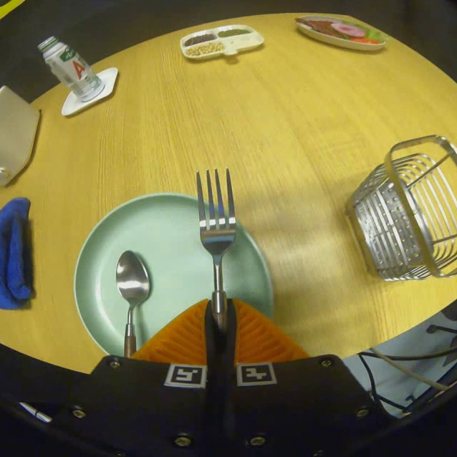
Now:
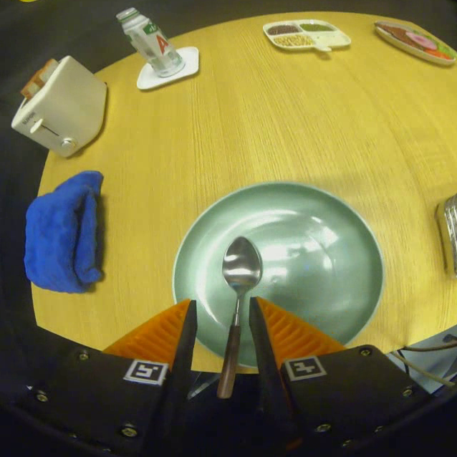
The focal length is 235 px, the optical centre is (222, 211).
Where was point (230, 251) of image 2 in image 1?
[118, 264]
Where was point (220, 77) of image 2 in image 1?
[130, 95]
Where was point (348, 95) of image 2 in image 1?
[247, 97]
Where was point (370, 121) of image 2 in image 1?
[268, 119]
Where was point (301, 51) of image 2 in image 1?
[210, 58]
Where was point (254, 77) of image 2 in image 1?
[160, 91]
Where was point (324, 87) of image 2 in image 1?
[224, 93]
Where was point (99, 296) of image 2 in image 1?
[34, 311]
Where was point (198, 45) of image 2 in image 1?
[120, 65]
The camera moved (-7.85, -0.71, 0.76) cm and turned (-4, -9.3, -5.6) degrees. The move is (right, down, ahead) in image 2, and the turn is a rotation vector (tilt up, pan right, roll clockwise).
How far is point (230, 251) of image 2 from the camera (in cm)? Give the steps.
Same point in image 1: (118, 264)
Lens distortion: too large to triangulate
Depth ≈ 23.2 cm
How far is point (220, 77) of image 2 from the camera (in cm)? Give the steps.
Same point in image 1: (130, 95)
Lens distortion: too large to triangulate
Depth ≈ 34.5 cm
